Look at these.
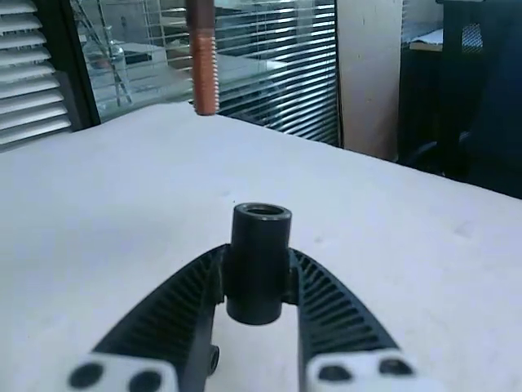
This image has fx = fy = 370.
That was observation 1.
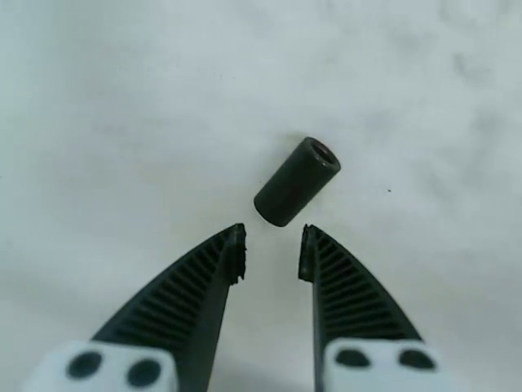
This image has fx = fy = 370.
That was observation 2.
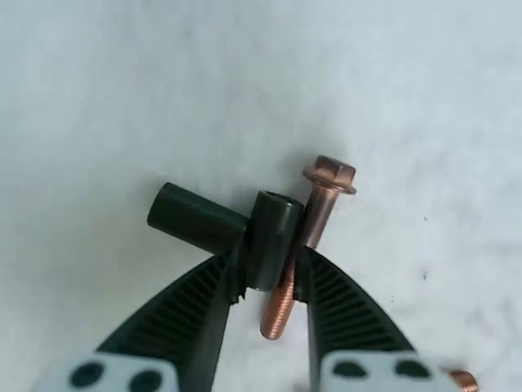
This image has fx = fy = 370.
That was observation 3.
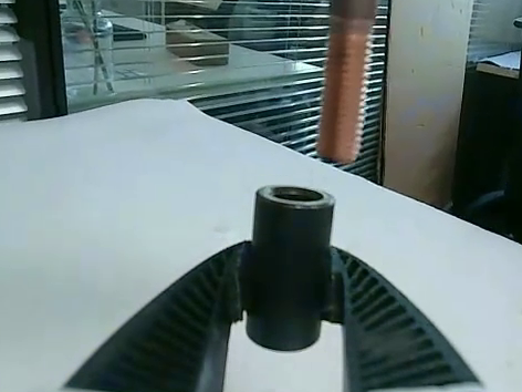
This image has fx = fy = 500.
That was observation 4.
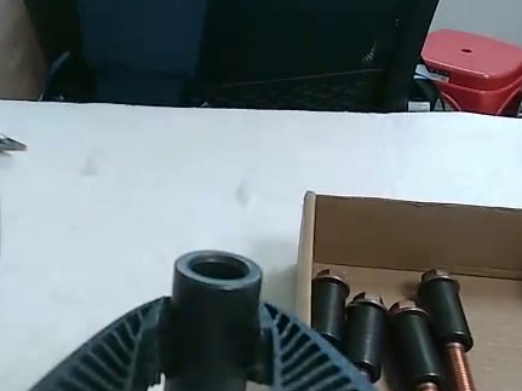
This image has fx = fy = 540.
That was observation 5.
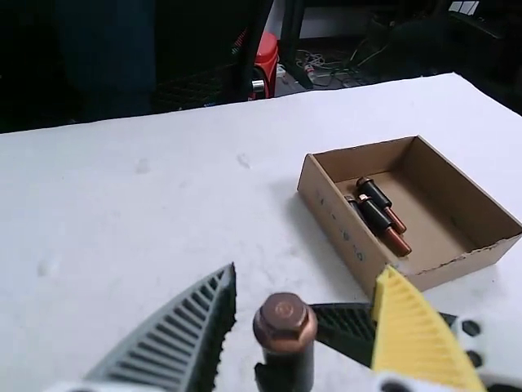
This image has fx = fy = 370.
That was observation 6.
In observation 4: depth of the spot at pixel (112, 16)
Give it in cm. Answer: ~77.0cm.
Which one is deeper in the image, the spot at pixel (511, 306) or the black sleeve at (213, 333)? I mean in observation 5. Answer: The spot at pixel (511, 306).
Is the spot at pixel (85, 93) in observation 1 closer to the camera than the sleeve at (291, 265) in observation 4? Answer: Nope.
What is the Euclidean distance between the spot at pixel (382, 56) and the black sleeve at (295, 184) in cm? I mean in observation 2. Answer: ~5.7cm.
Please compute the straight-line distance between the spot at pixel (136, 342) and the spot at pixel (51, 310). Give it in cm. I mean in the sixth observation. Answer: ~23.2cm.
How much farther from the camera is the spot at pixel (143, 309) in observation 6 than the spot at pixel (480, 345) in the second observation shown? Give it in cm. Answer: 12.3cm.
